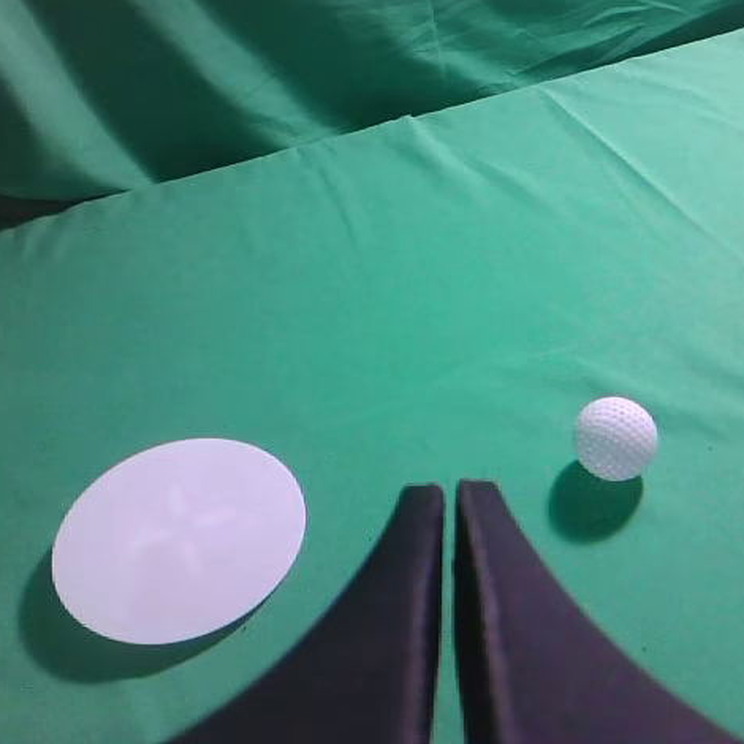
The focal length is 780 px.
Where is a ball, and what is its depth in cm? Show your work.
Location: (618, 439)
Edge pixels: (617, 396), (617, 480)
Apparent size = 480 − 396 = 84 px
True size ≈ 4.0 cm
Depth = focal length × true size / apparent size = 780 × 4.0 / 84 = 37.1 cm
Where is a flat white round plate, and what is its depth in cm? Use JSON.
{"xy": [179, 537], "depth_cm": 38.7}
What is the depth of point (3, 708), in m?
0.34
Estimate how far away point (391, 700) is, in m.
0.07
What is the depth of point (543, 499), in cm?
38.3
